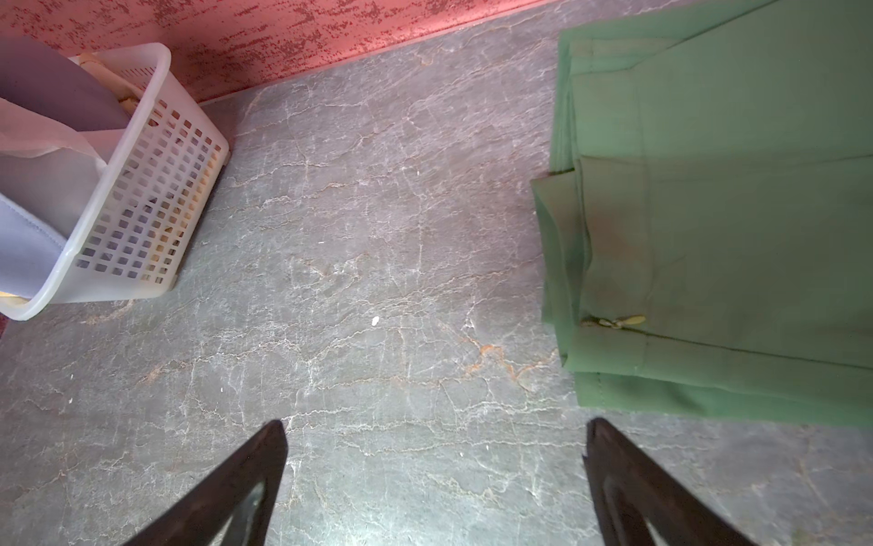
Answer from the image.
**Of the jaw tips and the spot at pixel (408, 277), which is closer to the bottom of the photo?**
The jaw tips

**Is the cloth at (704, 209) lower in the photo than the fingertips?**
No

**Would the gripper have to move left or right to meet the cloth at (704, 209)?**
Right

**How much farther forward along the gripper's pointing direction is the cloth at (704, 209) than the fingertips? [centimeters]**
About 10.4 cm

